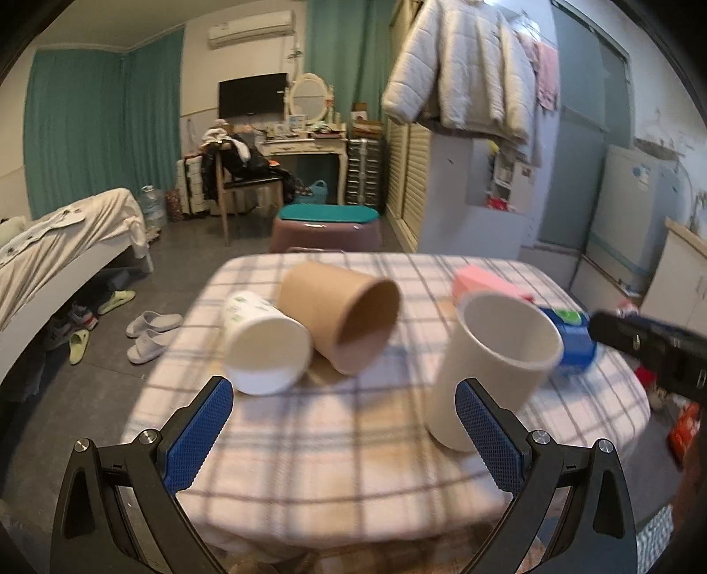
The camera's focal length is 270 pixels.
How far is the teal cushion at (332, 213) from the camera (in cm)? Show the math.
Physical span ≈ 30.3 cm
Edges: (279, 212), (378, 215)
Apparent span = sqrt((378 - 279)^2 + (215 - 212)^2) = 99 px
Depth = focal length * physical span / apparent span = 270 * 30.3 / 99 = 82.6 cm
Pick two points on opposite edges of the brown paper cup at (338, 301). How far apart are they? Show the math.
Physical span ≈ 7.1 cm
Edges: (326, 357), (346, 269)
Apparent span = sqrt((346 - 326)^2 + (357 - 269)^2) = 90 px
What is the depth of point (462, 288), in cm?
29.7
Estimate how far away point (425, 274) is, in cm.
38.8
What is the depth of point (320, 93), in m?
1.934
